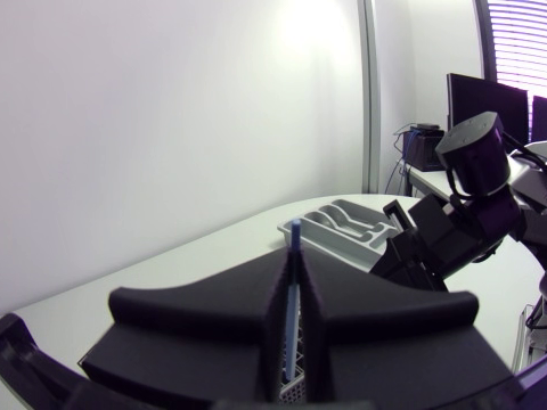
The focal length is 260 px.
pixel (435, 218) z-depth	6.6 in
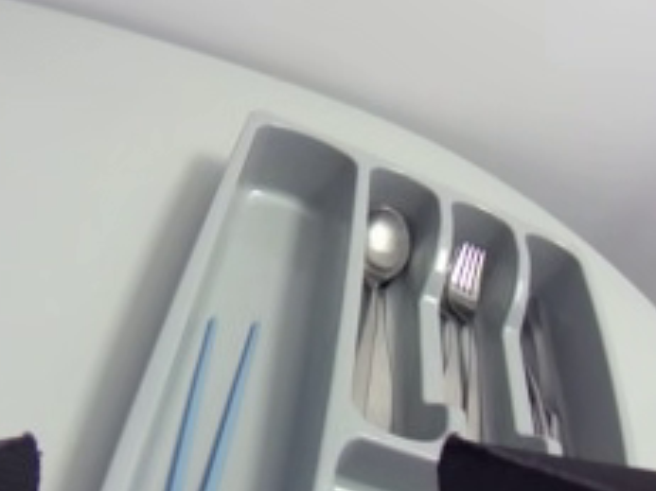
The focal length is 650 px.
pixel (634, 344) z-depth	21.6 in
